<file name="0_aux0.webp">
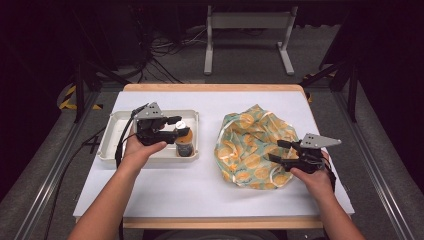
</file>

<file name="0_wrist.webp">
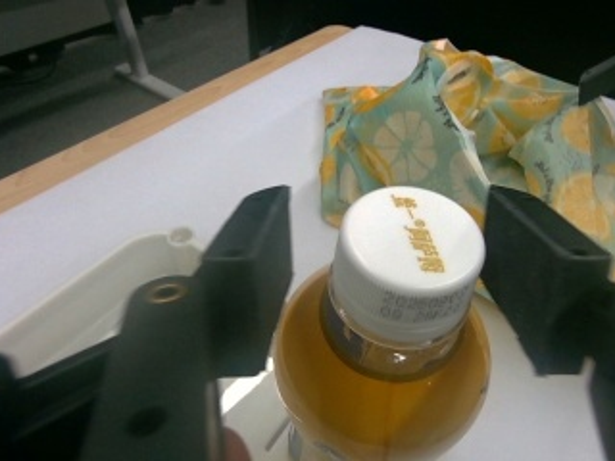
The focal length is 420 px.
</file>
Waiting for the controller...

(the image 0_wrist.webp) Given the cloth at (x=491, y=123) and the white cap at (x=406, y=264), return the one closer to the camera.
white cap
